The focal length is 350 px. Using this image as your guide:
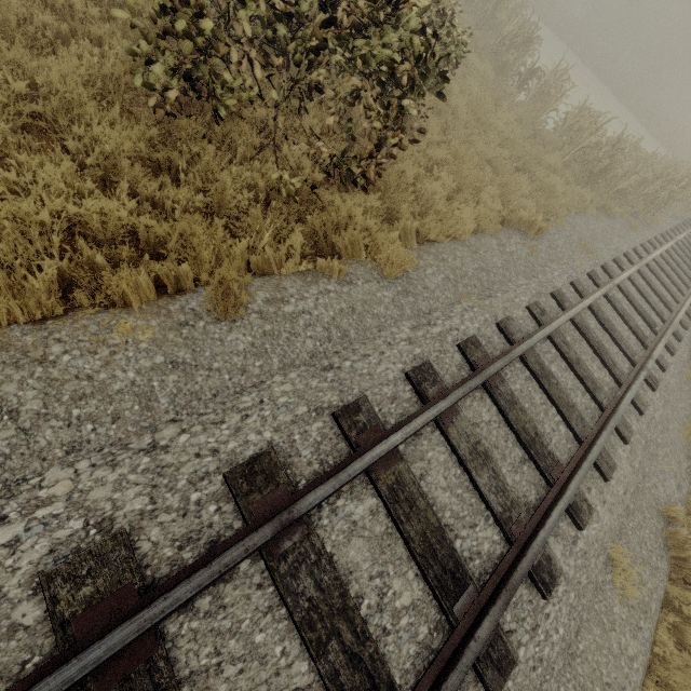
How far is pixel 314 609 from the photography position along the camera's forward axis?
235 centimetres

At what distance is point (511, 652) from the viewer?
2848mm

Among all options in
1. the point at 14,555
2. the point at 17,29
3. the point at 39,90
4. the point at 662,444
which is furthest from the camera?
the point at 662,444

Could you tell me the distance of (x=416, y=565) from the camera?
9.42 ft

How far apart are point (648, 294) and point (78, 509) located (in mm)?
11552

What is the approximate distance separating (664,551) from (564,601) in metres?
2.59

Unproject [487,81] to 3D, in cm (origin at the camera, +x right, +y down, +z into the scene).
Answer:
(523, -972, 1272)

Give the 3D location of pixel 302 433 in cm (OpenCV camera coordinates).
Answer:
(-36, 75, 293)

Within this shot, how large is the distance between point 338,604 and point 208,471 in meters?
1.31

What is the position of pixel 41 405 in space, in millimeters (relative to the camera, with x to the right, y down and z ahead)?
(-2046, 403, 2326)

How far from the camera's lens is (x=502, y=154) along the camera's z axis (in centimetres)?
949

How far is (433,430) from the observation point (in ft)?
11.8

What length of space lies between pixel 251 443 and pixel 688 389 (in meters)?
9.69

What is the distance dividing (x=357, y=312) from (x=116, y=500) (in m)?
2.82

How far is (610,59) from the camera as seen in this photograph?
33.7 m

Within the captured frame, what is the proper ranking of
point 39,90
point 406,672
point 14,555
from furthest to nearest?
point 39,90
point 406,672
point 14,555

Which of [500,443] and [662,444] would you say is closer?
[500,443]

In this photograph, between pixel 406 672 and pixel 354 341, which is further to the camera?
pixel 354 341

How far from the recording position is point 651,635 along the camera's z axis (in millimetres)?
4004

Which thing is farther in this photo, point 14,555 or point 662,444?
point 662,444

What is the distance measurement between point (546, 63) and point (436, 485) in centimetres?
3435

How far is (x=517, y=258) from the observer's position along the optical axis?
6648 mm

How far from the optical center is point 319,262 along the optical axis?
4137mm
